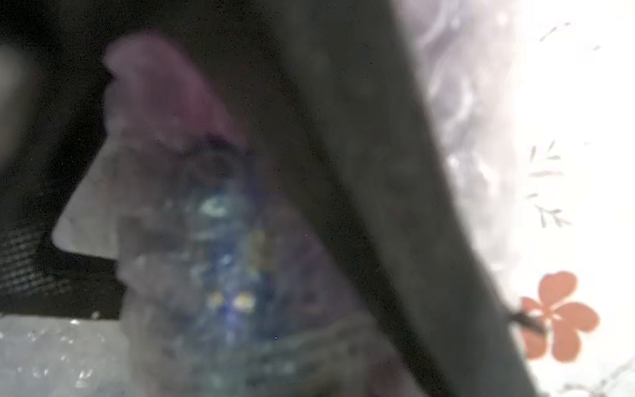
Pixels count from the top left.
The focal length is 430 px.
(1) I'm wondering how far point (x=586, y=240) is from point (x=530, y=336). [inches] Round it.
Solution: 1 in
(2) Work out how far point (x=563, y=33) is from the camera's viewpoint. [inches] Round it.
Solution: 3 in
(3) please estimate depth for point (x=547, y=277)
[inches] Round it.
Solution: 4 in
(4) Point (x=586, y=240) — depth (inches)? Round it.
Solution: 4 in
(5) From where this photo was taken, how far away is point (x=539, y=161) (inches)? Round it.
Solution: 4 in
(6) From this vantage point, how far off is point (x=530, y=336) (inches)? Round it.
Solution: 4 in
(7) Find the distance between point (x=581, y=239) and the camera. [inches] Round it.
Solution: 4 in
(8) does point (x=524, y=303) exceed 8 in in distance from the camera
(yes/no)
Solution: No
